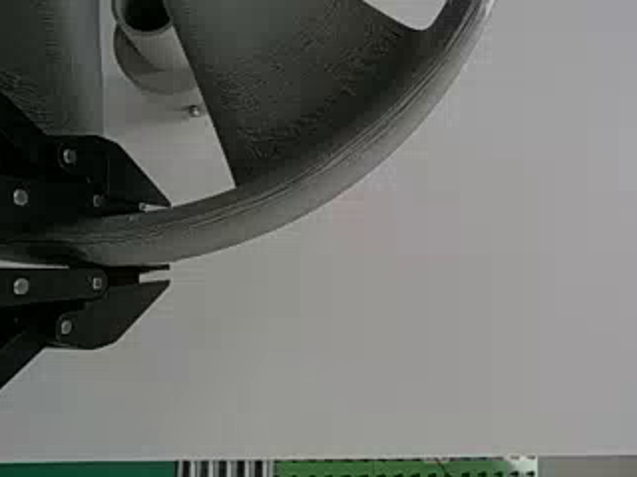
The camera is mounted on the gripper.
I'm trying to figure out if the surface at column 387, row 189 or the surface at column 335, row 50 is closer to the camera. Which?
Answer:
The surface at column 335, row 50, by the look of it.
I'm trying to figure out if the surface at column 174, row 100 or the surface at column 520, row 257 is closer to the camera. Which?
Answer:
The surface at column 174, row 100, by the look of it.
Let me know the depth of the surface at column 602, row 322.
Answer:
0.36m or so.
